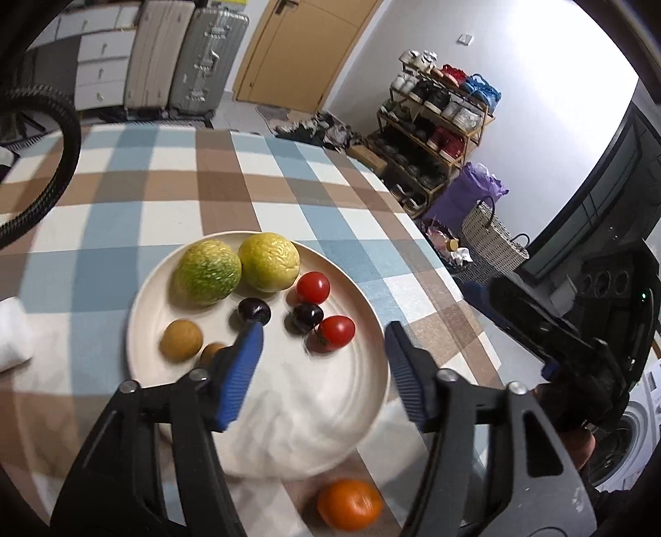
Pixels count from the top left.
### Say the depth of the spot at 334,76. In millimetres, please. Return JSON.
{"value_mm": 2132}

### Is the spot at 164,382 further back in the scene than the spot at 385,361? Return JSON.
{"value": false}

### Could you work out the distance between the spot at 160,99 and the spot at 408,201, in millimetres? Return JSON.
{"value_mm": 1757}

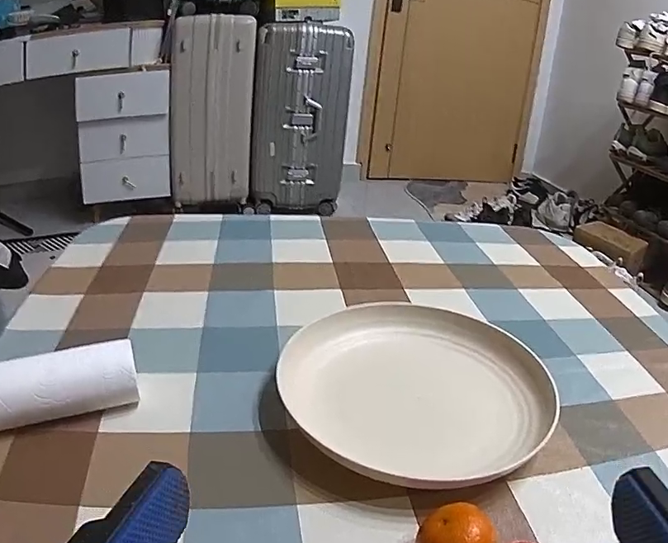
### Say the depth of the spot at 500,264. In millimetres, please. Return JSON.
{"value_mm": 601}

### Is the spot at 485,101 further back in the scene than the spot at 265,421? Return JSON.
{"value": true}

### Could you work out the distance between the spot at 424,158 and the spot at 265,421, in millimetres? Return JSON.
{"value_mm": 2523}

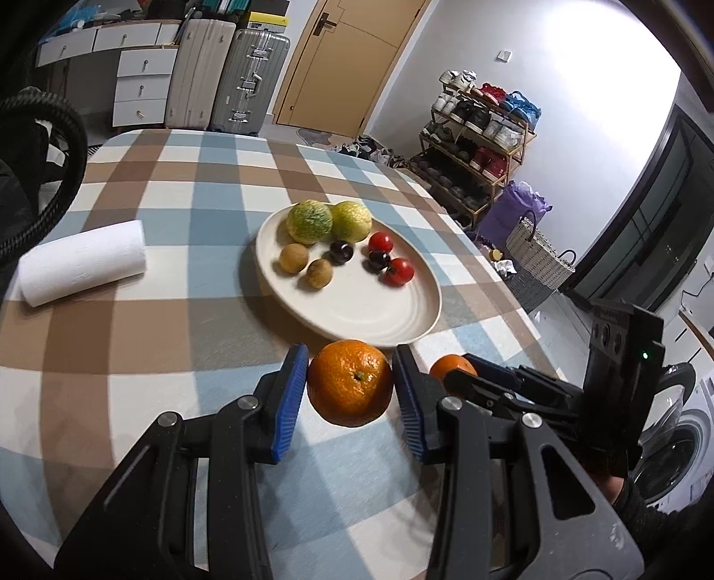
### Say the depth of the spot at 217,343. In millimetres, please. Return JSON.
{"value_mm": 181}

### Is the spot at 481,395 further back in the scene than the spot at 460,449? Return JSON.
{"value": true}

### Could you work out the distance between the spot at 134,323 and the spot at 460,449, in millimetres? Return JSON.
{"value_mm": 215}

